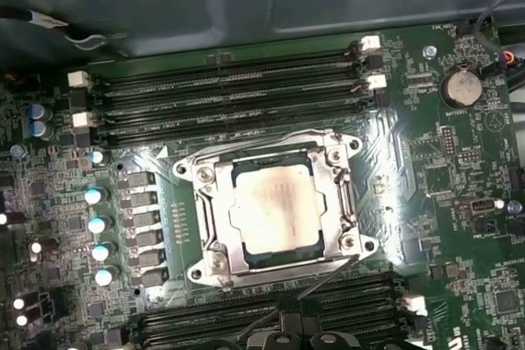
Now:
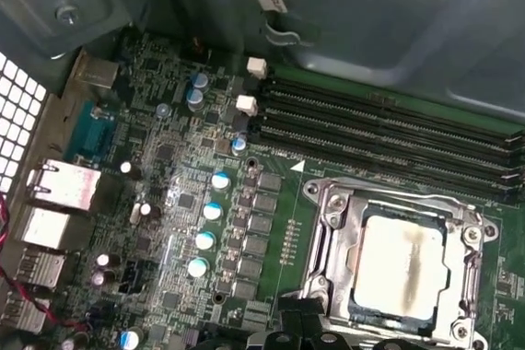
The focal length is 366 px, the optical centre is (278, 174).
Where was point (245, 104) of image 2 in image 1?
[81, 121]
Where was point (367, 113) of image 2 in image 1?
[207, 79]
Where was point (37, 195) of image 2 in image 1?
out of view
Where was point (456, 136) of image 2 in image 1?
[298, 68]
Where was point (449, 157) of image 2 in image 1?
[297, 90]
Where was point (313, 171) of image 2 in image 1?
[177, 152]
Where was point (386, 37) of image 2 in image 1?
[177, 9]
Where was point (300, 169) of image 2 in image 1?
[165, 155]
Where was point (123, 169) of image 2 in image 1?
[1, 221]
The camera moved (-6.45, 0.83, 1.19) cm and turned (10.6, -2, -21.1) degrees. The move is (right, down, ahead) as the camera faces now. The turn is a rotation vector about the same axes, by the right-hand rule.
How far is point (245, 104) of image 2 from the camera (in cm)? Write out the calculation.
In image 1: (81, 121)
Lens distortion: small
Corrected for the turn = (81, 121) rotated by (-10.6, 2, 21.1) degrees = (120, 126)
Parallax in x = 120 - 245 = -125 px
Pixels from centre = 120 - 278 = -158 px
Depth = (focal length × move right - pixels from centre × move ahead) / parallax = (366 × (-6.45) - (-158) × 1.19) / (-125) = (-2360.7 - (-188.02)) / (-125) = -2172.68 / (-125) = 17.4 cm
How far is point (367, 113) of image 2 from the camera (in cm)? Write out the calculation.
In image 1: (207, 79)
Lens distortion: small
Corrected for the turn = (207, 79) rotated by (-10.6, 2, 21.1) degrees = (247, 132)
Parallax in x = 247 - 367 = -120 px
Pixels from centre = 247 - 278 = -31 px
Depth = (focal length × move right - pixels from centre × move ahead) / parallax = (366 × (-6.45) - (-31) × 1.19) / (-120) = (-2360.7 - (-36.89)) / (-120) = -2323.81 / (-120) = 19.4 cm
